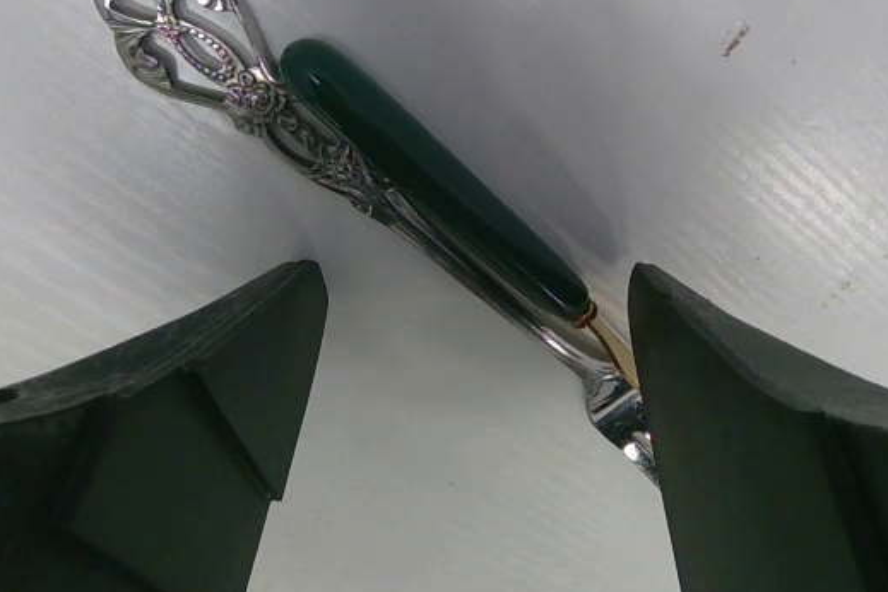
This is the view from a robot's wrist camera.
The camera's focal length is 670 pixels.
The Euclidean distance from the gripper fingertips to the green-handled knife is 4.9 cm.
